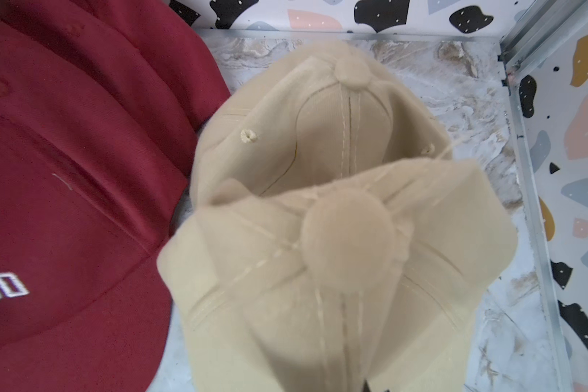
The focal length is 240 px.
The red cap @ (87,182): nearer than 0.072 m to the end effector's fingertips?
no
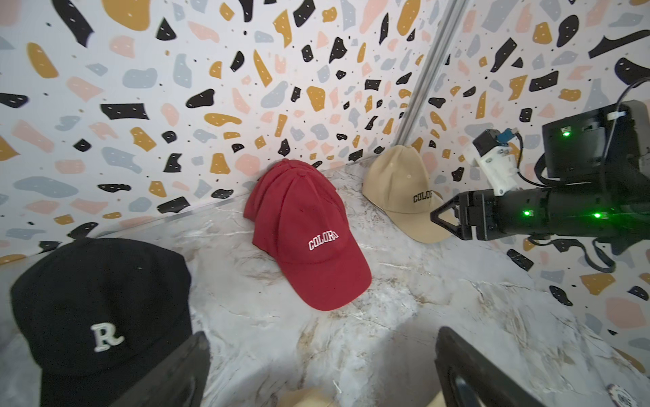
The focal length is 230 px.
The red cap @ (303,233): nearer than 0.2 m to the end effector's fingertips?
no
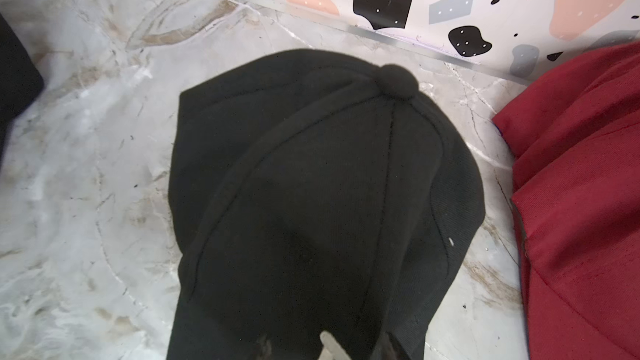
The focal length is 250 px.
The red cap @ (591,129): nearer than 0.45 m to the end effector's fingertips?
yes
